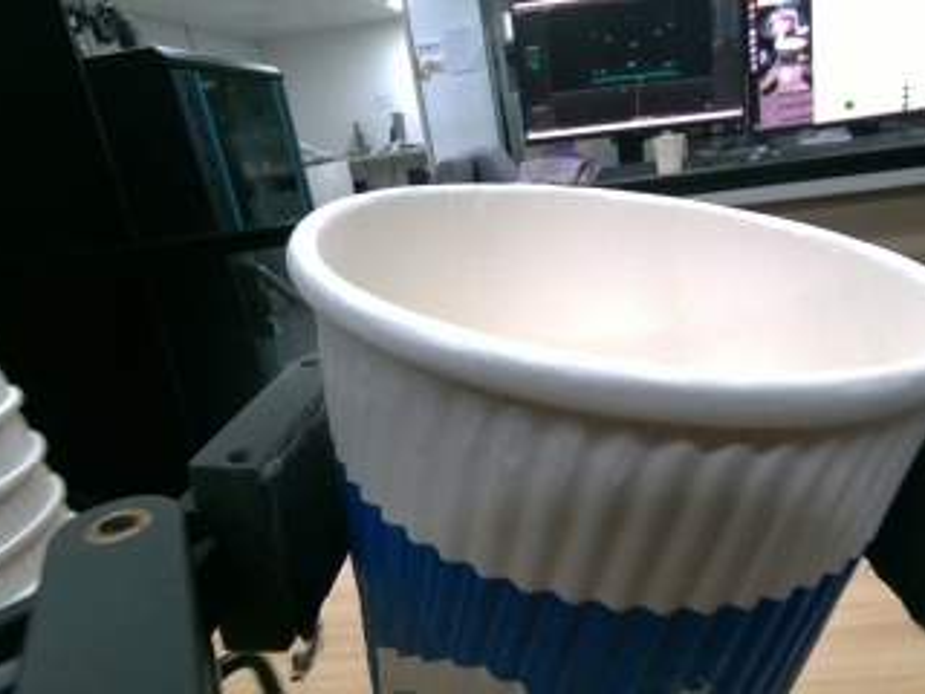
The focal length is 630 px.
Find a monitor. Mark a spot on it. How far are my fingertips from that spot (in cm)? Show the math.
Where the fingertips would meet: pixel (590, 394), depth ≈ 11.2 cm
Monitor: pixel (631, 65), depth ≈ 166.4 cm
Ahead = object depth − fingertip depth = 166.4 − 11.2 = 155.2 cm
Right of the fingertips ≈ 23.4 cm
Down from the fingertips ≈ -76.2 cm
Total distance = √(ahead² + right² + down²) = √(155.2² + 23.4² + (-76.2)²) = 174.5 cm
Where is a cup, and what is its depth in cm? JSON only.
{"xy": [663, 383], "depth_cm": 4.6}
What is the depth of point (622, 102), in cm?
169.4
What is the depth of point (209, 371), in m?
1.376
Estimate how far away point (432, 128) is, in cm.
480.4
